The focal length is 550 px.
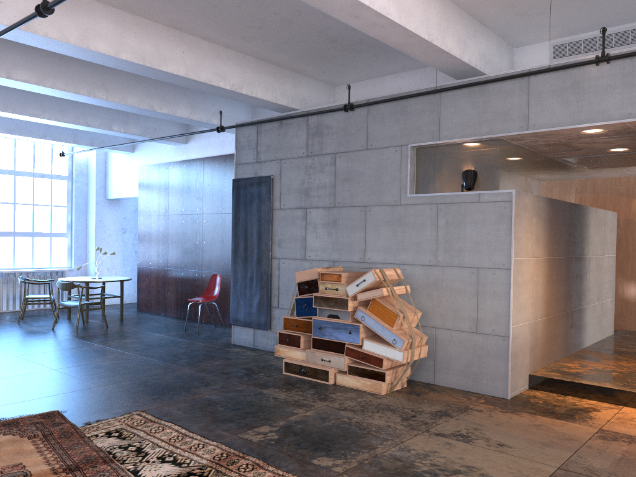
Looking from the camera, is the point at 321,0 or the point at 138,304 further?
the point at 138,304

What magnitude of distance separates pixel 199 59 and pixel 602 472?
19.2 feet

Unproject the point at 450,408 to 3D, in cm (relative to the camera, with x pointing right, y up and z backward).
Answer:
(105, -152, -529)

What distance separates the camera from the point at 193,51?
21.2 feet

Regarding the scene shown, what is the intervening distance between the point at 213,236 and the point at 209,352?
3151 mm

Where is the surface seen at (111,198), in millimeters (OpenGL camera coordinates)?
(-5326, 1206, -12738)

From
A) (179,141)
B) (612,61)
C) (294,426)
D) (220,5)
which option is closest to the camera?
(294,426)

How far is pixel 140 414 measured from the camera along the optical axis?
191 inches

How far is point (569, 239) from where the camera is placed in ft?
23.1

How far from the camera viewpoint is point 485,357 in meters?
5.80

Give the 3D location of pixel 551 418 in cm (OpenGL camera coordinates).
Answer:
(192, -154, -503)

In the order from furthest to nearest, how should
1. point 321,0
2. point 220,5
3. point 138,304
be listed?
1. point 138,304
2. point 220,5
3. point 321,0

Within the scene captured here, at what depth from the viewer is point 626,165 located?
756 centimetres

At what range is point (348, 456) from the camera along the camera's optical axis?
4.06 meters

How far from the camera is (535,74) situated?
538cm

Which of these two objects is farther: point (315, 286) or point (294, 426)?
point (315, 286)

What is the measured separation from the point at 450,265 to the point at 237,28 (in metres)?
3.58

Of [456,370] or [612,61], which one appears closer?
[612,61]

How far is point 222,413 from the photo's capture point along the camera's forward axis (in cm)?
499

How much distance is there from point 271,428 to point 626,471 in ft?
8.84

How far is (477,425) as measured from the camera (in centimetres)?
479

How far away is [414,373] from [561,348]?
6.63 feet

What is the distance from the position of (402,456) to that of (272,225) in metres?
4.45
